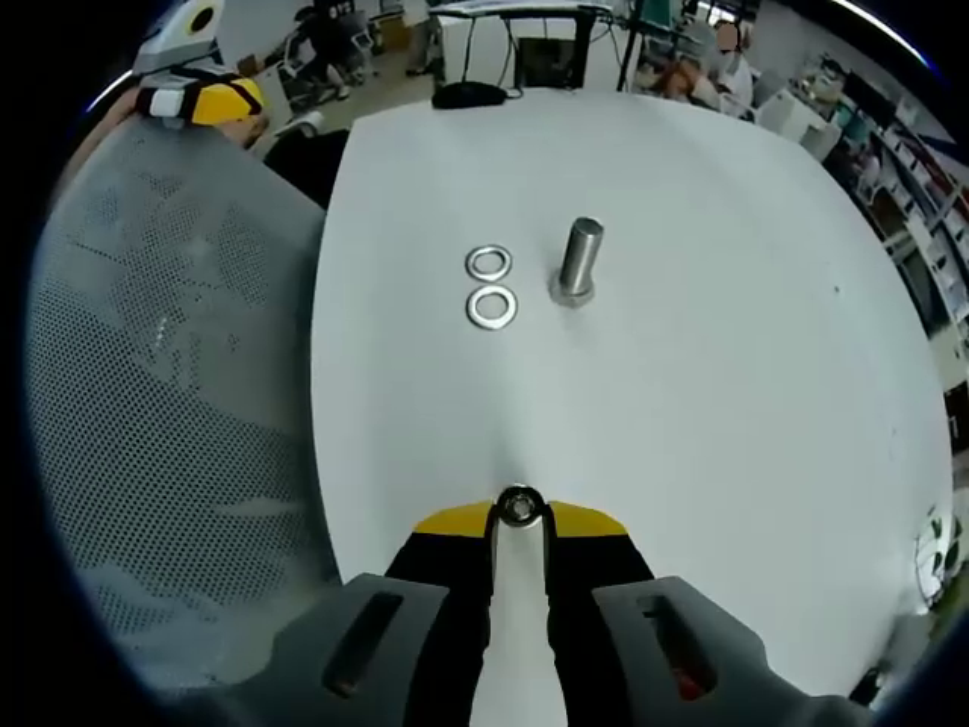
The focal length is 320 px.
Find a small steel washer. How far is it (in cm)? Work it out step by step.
Location: (492, 324)
Edge pixels: (467, 307), (517, 307)
Span in pixels = 517 - 467 = 50 px
Real span ≈ 3.5 cm
Distance = focal length × real span / span in pixels = 320 × 3.5 / 50 = 22.4 cm
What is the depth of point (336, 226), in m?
0.26
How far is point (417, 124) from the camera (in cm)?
34.5
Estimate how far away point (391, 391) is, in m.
0.20
